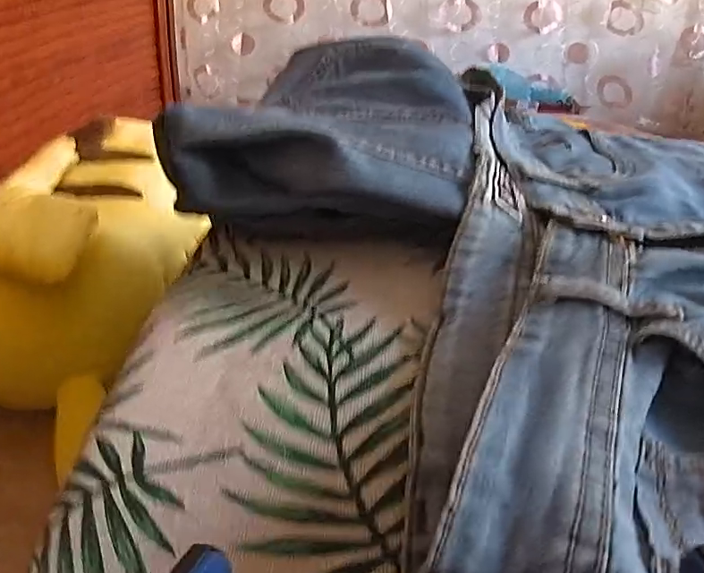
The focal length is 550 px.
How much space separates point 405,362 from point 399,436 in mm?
33

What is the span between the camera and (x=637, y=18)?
1669mm

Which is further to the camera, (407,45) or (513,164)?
(407,45)

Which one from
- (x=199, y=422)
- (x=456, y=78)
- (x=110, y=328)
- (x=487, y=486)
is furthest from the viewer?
(x=110, y=328)

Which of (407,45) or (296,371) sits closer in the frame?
(296,371)

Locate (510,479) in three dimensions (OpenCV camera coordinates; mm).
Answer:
(34, 42, 112)

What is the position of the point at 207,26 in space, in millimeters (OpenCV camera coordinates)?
(-566, -987, 1872)

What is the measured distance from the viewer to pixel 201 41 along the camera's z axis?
190.5cm

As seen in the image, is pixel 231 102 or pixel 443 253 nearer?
pixel 443 253

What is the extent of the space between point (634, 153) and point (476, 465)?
333 mm

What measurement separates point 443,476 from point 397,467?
0.022 m

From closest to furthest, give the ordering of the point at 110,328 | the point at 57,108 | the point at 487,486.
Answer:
the point at 487,486 → the point at 110,328 → the point at 57,108

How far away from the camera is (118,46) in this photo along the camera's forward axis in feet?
2.956

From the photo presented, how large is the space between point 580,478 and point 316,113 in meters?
0.267

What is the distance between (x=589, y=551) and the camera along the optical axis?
0.311 feet

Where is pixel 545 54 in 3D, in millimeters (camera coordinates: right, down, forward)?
(656, -885, 1828)

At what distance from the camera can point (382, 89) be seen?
340 mm

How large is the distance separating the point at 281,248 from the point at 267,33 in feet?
6.192

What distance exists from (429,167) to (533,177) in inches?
2.91

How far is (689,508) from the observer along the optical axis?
11.8cm

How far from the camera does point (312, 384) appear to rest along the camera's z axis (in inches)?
7.20

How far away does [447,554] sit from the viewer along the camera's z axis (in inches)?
3.92

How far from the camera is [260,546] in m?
0.131
